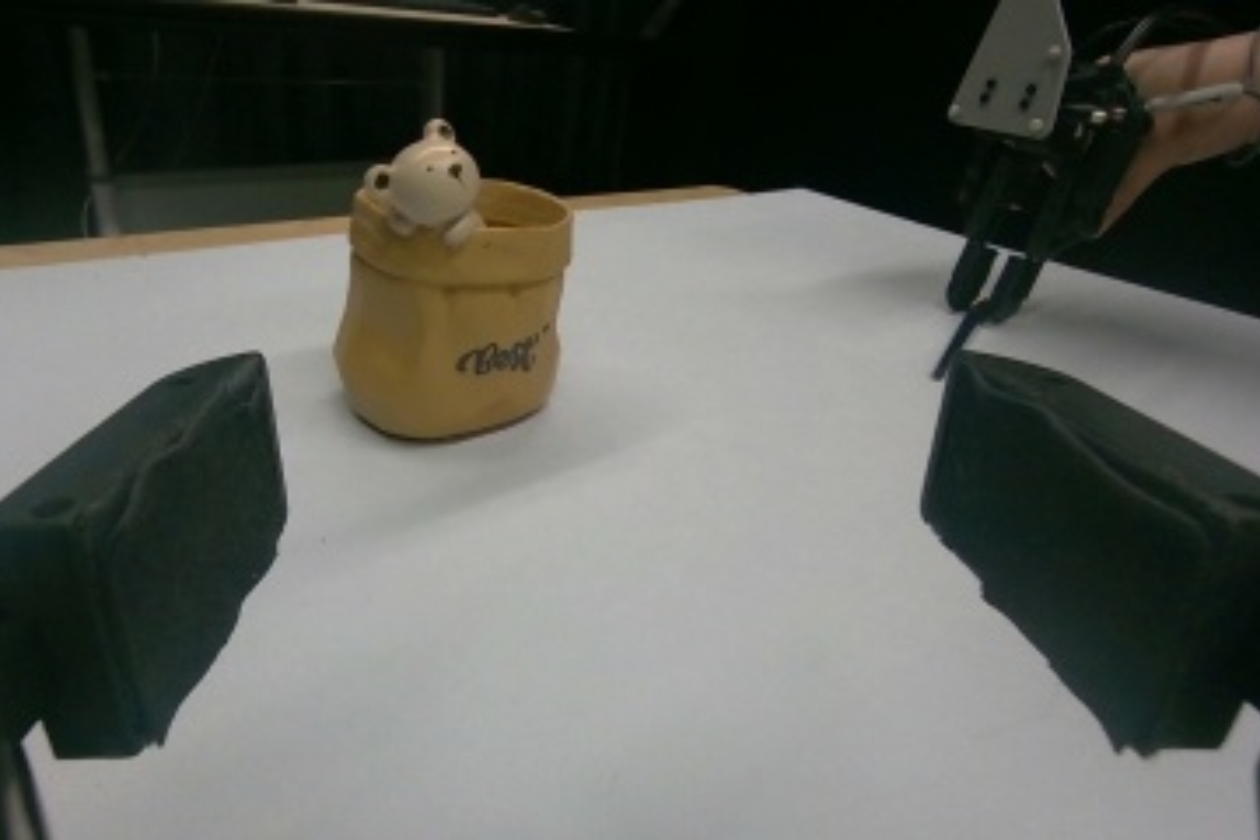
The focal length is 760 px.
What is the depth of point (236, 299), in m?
0.366
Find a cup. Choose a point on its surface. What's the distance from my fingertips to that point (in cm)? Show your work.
Where the fingertips would meet: pixel (586, 387), depth ≈ 10.8 cm
Cup: pixel (460, 316), depth ≈ 25.0 cm
Forward = object depth - fingertip depth = 25.0 - 10.8 = 14.2 cm
Right of the fingertips ≈ -3.5 cm
Down from the fingertips ≈ -3.0 cm
Straight-line distance = √(forward² + right² + down²) = √(14.2² + (-3.5)² + (-3.0)²) = 14.9 cm
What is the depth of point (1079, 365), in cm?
41.1
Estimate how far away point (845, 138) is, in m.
0.930
